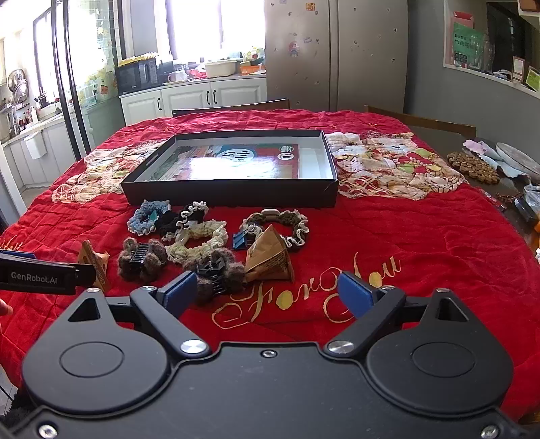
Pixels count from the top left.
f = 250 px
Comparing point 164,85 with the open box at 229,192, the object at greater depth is point 164,85.
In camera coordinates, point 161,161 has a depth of 46.0 cm.
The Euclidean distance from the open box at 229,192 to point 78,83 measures 213.2 cm.
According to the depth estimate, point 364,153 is 47.6 cm from the camera.
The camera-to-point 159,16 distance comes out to 169.4 cm.
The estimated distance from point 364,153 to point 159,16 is 248.3 cm.
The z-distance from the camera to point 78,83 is 141.5 cm.
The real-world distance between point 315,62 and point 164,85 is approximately 124.0 cm.
